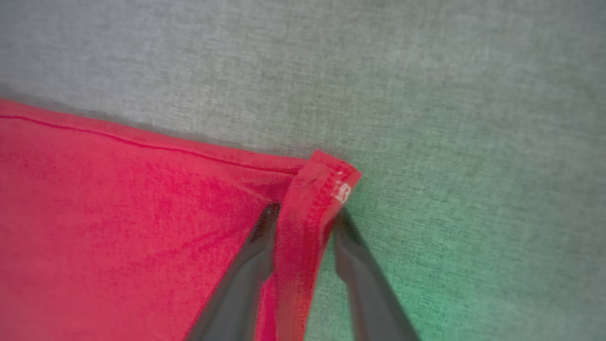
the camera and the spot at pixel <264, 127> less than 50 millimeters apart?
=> No.
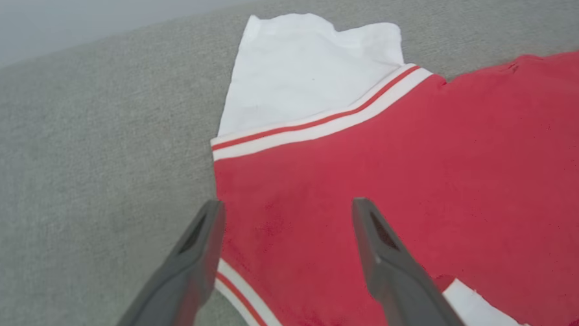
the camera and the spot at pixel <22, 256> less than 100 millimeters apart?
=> No.
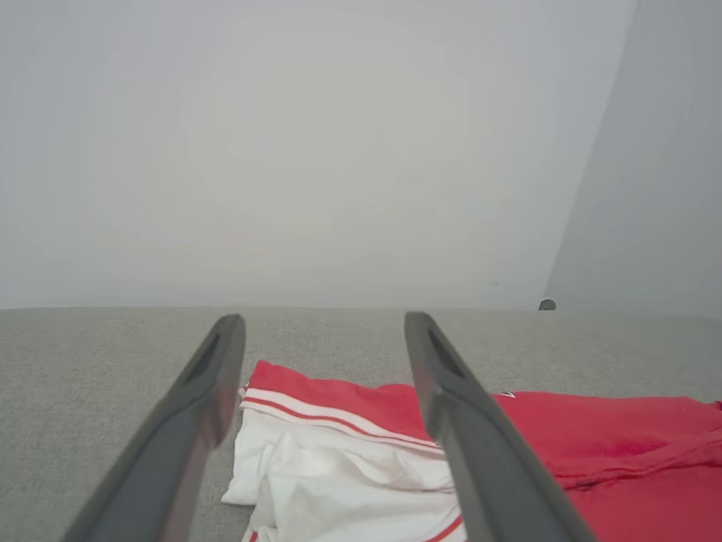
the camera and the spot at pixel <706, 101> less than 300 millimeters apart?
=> No.
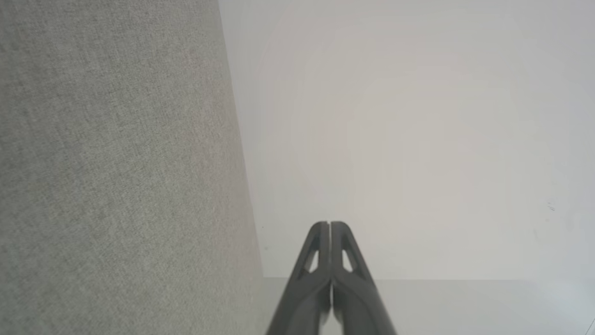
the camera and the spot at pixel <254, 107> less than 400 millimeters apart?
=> No.
